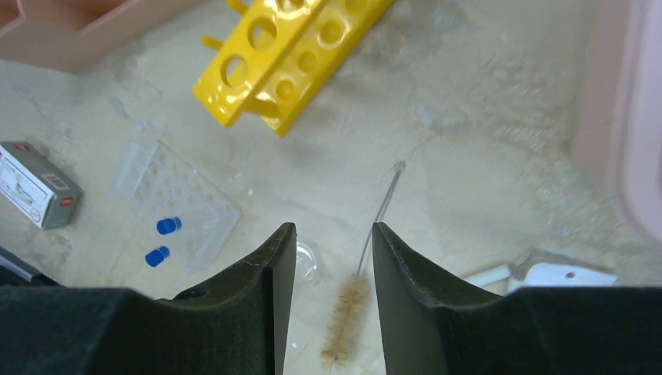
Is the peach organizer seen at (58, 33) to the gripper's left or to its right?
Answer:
left
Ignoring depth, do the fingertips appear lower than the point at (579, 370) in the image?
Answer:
no
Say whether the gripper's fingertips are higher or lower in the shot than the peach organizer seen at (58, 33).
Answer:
lower
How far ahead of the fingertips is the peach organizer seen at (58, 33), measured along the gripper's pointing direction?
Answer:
9.6 inches
